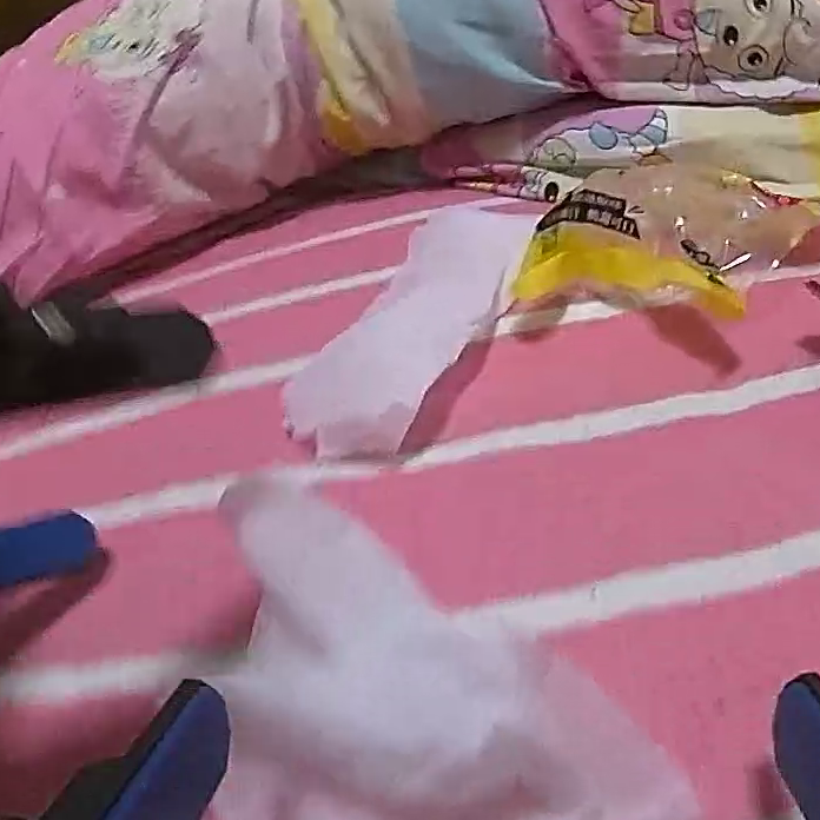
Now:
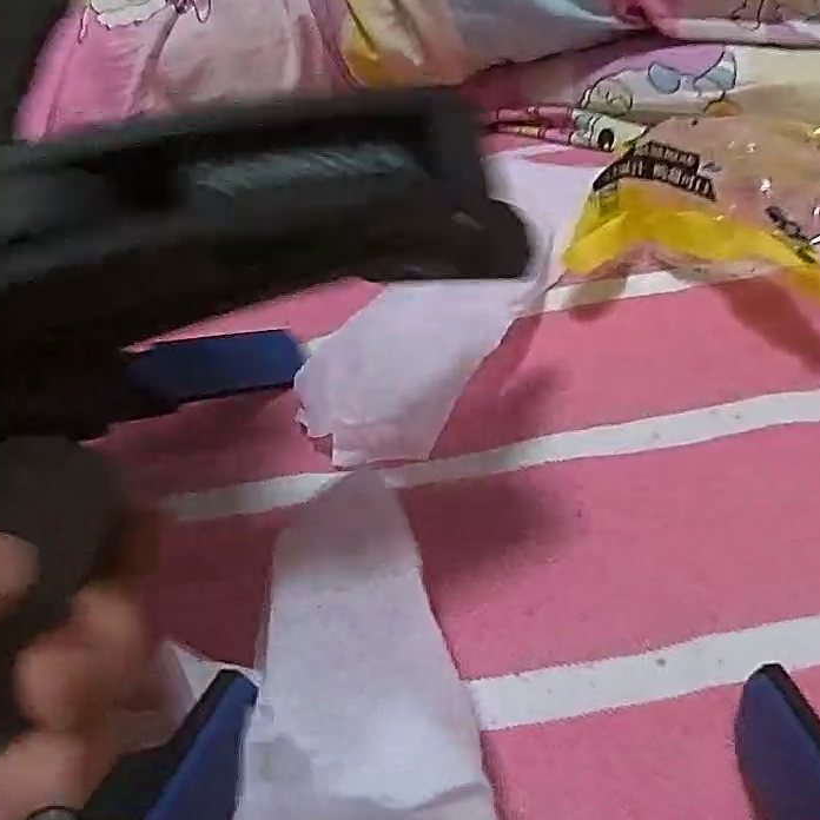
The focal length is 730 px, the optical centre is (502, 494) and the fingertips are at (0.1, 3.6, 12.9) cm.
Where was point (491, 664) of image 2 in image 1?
[458, 607]
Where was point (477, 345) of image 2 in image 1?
[441, 360]
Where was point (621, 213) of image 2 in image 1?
[560, 252]
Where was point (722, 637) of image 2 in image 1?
[650, 579]
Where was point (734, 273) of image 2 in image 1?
[656, 300]
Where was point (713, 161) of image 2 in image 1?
[638, 205]
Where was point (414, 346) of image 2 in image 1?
[389, 362]
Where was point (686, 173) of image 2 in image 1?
[615, 216]
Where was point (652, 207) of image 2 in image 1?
[587, 246]
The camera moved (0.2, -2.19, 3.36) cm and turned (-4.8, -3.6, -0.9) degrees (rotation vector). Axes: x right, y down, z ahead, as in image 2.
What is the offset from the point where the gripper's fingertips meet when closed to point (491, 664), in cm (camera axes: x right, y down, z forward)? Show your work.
Same point in image 1: (458, 607)
Lens distortion: small
With the camera's turn undone = (458, 607) rotated by (4.8, 3.6, 0.9) degrees = (503, 545)
Shift in y = 545 - 664 = -119 px
Pixels from centre = 545 - 494 = 51 px
Depth = (focal length · move down - pixels from centre · move ahead) / shift = (730 · (-2.19) - 51 · 3.36) / (-119) = (-1598.7 - 171.36) / (-119) = -1770.06 / (-119) = 14.9 cm
Right of the camera = (x - centre x) · depth / focal length = (491 - 502) · 14.9 / 730 = -0.2 cm
Down from the camera = (y - centre y) · depth / focal length = (664 - 494) · 14.9 / 730 = 3.5 cm
From the fingertips = (right, down, depth) - fingertips = (-0.2, 3.5, 14.9) - (0.1, 3.6, 12.9) = (-0.3, -0.1, 2.0) cm
If I closed now, would that point be between the fingertips? no
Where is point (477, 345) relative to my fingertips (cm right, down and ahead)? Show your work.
Same point in image 1: (441, 360)
Lens distortion: small
With the camera's turn undone = (441, 360) rotated by (4.8, 3.6, 0.9) degrees = (489, 296)
Shift in y = 296 - 345 = -49 px
Pixels from centre = 296 - 494 = -198 px
Depth = (focal length · move down - pixels from centre · move ahead) / shift = (730 · (-2.19) - (-198) · 3.36) / (-49) = (-1598.7 - (-665.28)) / (-49) = -933.42 / (-49) = 19.0 cm
Right of the camera = (x - centre x) · depth / focal length = (477 - 502) · 19.0 / 730 = -0.7 cm
Down from the camera = (y - centre y) · depth / focal length = (345 - 494) · 19.0 / 730 = -3.9 cm
From the fingertips = (right, down, depth) - fingertips = (-0.7, -3.9, 19.0) - (0.1, 3.6, 12.9) = (-0.8, -7.5, 6.1) cm
If I closed now, would that point be between the fingertips? no
